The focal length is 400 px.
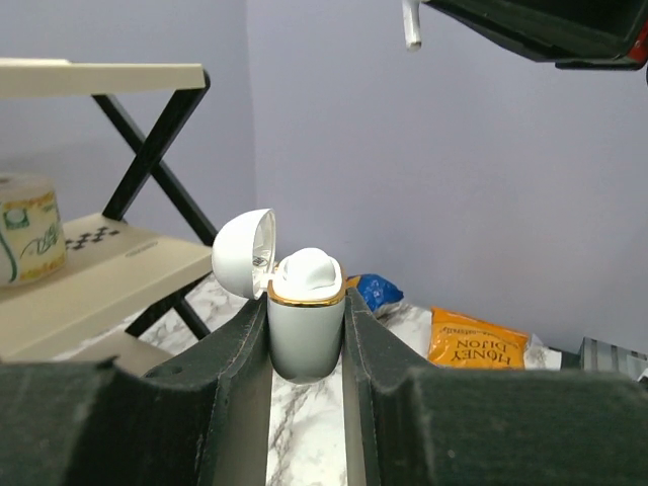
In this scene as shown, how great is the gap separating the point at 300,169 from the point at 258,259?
0.78 m

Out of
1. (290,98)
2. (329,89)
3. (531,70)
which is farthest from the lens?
(290,98)

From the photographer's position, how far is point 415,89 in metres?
0.70

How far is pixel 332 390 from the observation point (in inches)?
23.04

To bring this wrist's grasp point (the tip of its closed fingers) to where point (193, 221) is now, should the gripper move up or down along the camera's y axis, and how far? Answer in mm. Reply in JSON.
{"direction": "up", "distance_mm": 53}

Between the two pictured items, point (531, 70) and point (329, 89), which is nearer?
point (531, 70)

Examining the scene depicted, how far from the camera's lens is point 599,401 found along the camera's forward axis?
0.108ft

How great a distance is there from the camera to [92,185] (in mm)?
639

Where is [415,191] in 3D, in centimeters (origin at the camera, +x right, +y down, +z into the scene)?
(17.2, -10.8, 76.7)

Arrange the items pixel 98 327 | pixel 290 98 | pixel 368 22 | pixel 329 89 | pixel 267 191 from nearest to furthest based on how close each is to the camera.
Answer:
pixel 98 327 → pixel 368 22 → pixel 329 89 → pixel 290 98 → pixel 267 191

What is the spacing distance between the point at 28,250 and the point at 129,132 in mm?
192

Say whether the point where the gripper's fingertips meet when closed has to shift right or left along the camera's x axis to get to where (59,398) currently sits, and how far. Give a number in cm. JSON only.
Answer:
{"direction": "left", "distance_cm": 1.6}

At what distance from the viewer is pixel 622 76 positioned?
0.55 metres

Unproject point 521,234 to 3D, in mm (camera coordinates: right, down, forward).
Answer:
(342, -24, 692)

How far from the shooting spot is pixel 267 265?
13.9 centimetres

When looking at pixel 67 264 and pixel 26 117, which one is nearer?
pixel 67 264

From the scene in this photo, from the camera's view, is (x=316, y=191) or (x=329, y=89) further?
(x=316, y=191)

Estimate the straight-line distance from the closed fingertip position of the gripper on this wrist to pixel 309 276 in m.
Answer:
0.04

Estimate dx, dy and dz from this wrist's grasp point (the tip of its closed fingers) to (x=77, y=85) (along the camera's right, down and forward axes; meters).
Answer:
(-0.181, -0.141, 0.145)

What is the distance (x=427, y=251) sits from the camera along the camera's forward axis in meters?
0.80

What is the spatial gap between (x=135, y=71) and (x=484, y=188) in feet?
1.89

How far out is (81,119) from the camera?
602 millimetres

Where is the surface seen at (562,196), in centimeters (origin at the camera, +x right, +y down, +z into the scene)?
(38.3, -8.3, 63.9)

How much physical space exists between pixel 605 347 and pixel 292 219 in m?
0.68

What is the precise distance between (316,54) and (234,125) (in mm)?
233

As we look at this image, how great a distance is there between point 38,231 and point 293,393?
38.0cm

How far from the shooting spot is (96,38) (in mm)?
599
